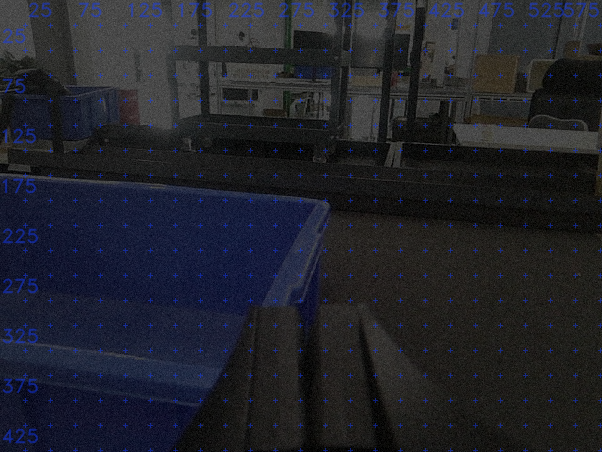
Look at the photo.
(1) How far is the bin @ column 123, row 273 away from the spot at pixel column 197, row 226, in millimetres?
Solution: 133 mm
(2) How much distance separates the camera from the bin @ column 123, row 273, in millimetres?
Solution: 641 mm
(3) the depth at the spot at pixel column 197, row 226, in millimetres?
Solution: 602 mm
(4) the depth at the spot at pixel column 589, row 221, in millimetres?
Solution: 993 mm
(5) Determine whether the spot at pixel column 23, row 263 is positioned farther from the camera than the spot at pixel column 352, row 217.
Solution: no
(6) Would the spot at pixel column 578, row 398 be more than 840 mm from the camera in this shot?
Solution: no
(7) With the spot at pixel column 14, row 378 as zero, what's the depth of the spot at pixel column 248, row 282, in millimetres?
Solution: 317 mm
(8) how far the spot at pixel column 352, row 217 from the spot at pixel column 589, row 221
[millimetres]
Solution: 498 mm
